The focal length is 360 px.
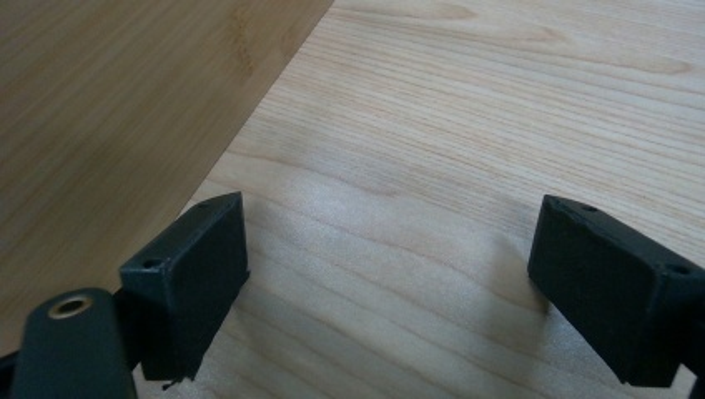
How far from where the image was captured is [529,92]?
0.131 meters

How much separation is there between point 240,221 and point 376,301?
4.1 centimetres

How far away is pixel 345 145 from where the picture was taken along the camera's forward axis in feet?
0.395

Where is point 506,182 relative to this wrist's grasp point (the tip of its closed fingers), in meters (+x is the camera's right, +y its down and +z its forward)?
(0.040, -0.012, 0.001)

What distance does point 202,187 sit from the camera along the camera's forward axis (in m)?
0.114

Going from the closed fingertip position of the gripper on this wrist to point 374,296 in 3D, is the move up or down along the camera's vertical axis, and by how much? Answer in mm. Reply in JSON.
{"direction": "down", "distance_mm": 20}

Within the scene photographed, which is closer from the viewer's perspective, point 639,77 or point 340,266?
point 340,266

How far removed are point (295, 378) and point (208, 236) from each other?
4.3 centimetres

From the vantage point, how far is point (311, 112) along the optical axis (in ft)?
0.417

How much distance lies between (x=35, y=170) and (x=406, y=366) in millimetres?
90

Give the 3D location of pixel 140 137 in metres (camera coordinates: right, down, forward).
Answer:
(-0.051, -0.015, 0.087)

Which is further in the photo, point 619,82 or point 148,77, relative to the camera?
point 619,82

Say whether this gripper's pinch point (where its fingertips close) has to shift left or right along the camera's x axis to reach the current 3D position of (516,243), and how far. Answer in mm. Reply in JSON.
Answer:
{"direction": "right", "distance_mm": 39}

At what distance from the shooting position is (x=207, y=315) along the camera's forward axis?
71 mm

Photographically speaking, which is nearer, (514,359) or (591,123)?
(514,359)

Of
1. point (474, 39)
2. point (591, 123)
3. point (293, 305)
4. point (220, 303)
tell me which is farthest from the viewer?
point (474, 39)

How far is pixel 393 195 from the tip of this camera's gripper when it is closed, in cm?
0.9

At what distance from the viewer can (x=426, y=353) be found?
9.1 centimetres

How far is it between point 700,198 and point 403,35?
11.4 centimetres

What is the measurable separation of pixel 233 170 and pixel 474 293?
81mm

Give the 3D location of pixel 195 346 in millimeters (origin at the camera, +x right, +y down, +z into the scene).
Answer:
(-29, 27, 67)

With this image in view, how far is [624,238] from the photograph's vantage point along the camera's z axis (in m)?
0.066

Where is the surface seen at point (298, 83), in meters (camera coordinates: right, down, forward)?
(-0.020, -0.043, 0.133)

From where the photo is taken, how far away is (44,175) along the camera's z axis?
0.069 meters

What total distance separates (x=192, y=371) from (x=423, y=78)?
0.382 feet

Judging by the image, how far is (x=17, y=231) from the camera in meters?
0.069

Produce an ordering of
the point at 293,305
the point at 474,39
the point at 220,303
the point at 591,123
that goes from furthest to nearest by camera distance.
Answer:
the point at 474,39 → the point at 591,123 → the point at 293,305 → the point at 220,303
